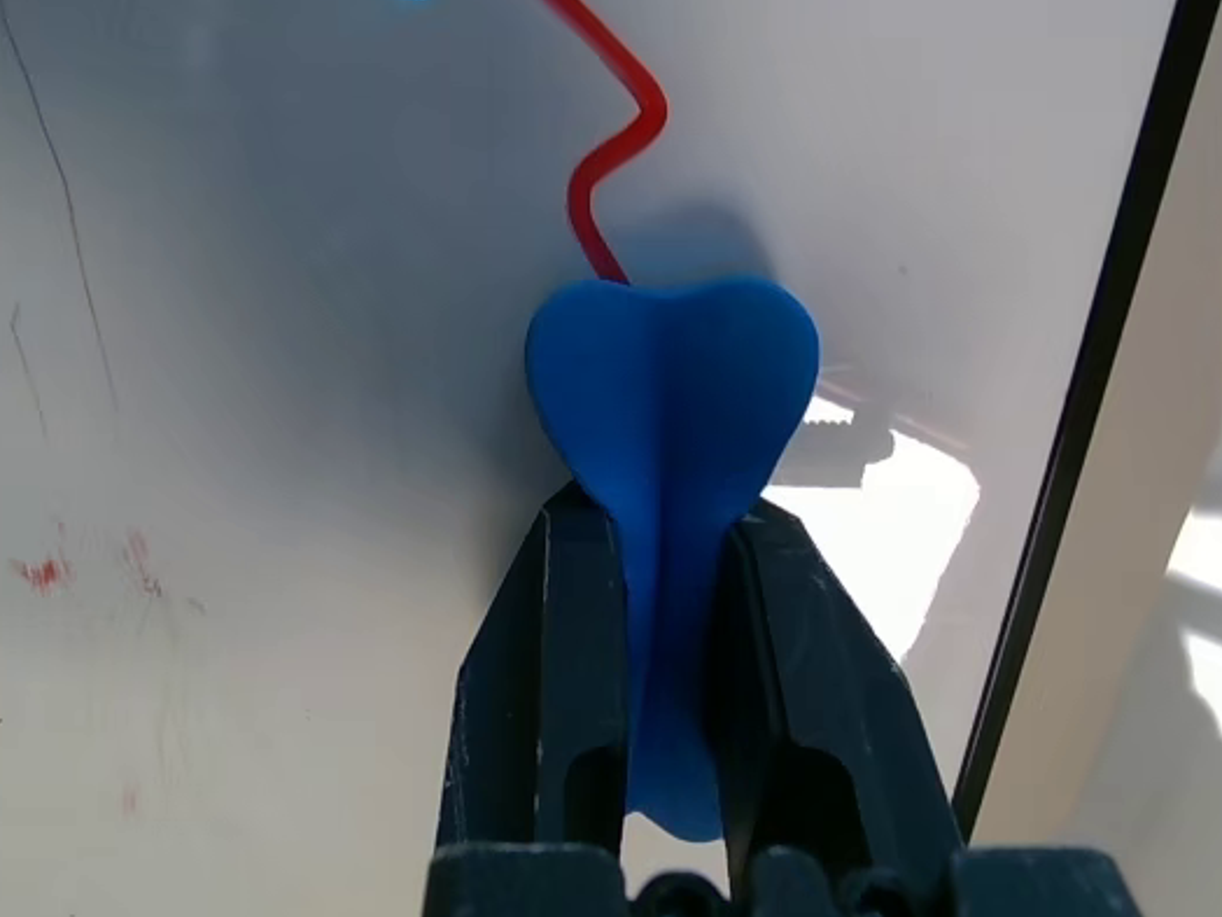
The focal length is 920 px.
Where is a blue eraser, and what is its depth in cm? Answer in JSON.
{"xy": [670, 395], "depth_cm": 11.1}
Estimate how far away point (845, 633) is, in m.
0.092
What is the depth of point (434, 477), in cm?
13.9
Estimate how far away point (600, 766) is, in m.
0.077
